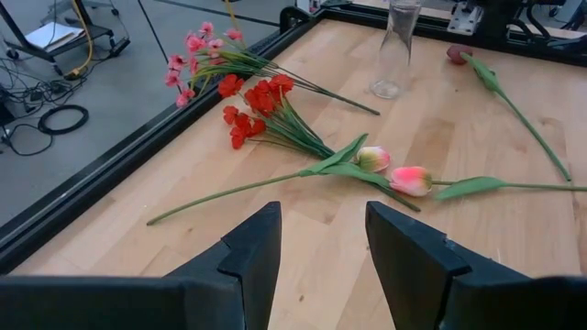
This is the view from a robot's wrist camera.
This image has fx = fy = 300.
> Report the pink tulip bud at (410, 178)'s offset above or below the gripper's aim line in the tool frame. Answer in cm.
The gripper's vertical error to the pink tulip bud at (410, 178), expressed in its own frame, is 6.8 centimeters down.
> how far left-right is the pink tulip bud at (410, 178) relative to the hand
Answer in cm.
11.7 centimeters right or so.
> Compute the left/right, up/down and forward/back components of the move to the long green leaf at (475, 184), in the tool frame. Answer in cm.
Measured from the fingertips in the end effector's frame, the long green leaf at (475, 184) lies 20.0 centimeters right, 8.1 centimeters down and 22.4 centimeters forward.
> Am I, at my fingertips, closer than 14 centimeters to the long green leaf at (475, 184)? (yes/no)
no
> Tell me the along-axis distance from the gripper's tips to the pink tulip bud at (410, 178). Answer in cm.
The pink tulip bud at (410, 178) is 21.1 centimeters ahead.
